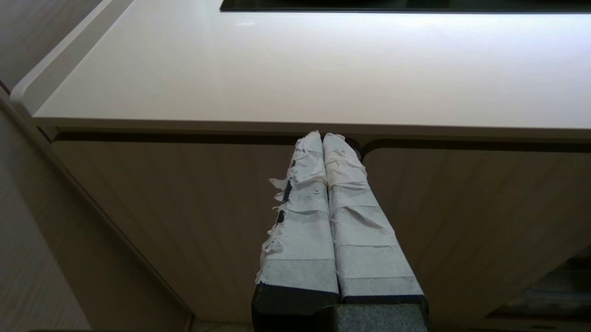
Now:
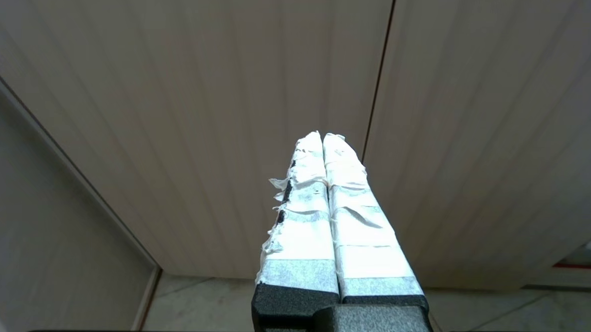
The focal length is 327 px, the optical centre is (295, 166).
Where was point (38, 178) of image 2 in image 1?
out of view
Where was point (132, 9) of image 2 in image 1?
out of view
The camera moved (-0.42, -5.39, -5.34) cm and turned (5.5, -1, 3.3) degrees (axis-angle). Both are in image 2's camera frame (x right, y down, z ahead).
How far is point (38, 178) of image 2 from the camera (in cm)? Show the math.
Match in image 1: out of view, so can't triangulate
Estimated depth ≈ 53.0 cm
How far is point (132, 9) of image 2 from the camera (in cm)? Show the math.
Match in image 1: out of view, so can't triangulate
Estimated depth ≈ 32.0 cm
